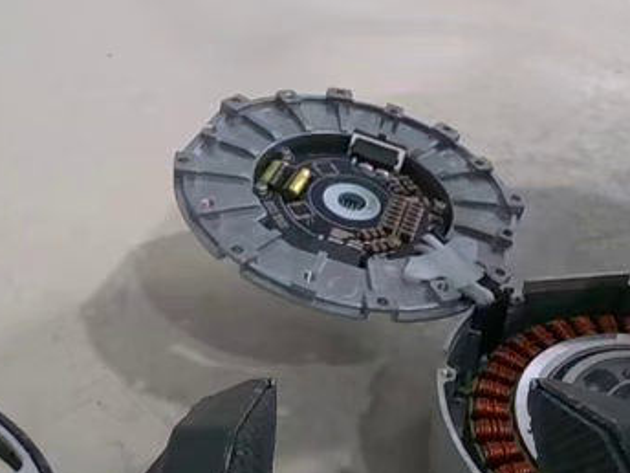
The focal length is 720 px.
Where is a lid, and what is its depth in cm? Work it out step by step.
Pixel: (354, 208)
Endpoints: (182, 151), (503, 254)
Size in pixels = √((503 − 182)² + (254 − 151)²) = 337 px
Real size ≈ 8.1 cm
Depth = focal length × real size / size in pixels = 720 × 8.1 / 337 = 17.3 cm
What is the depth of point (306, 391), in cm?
18.3
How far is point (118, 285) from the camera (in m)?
0.21
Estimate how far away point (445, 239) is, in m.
0.17
